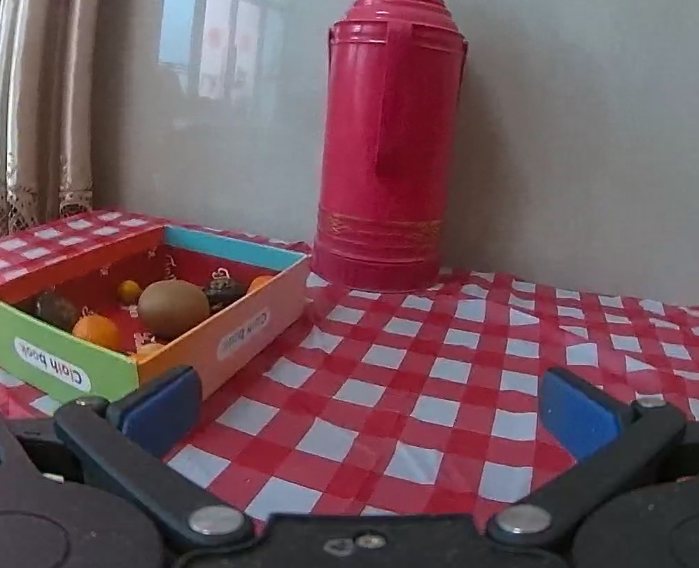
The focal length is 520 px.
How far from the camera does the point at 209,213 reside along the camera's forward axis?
2.571 ft

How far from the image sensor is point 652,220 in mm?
575

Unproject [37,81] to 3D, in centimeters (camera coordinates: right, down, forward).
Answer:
(-51.2, -31.6, 69.0)

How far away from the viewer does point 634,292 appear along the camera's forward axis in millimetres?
605

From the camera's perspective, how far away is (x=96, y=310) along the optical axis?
43.0cm

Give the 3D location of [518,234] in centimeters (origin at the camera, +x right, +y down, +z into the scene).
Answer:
(21.5, -6.1, 63.8)

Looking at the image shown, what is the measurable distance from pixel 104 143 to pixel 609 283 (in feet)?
2.730

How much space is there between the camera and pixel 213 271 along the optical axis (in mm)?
509

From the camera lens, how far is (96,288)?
1.410ft

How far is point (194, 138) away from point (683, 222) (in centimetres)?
70.7

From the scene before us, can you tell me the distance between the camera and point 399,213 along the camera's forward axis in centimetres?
53.7

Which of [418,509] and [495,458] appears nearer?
[418,509]

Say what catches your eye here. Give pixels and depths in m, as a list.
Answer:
- thermos (389,123): 0.480 m
- box (57,358): 0.285 m
- kiwi (173,307): 0.396 m

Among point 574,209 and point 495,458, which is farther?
point 574,209

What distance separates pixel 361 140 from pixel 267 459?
34.2 cm

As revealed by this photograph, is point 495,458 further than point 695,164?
No

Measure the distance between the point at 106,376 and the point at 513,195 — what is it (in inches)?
20.59

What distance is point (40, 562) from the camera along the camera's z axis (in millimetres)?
45
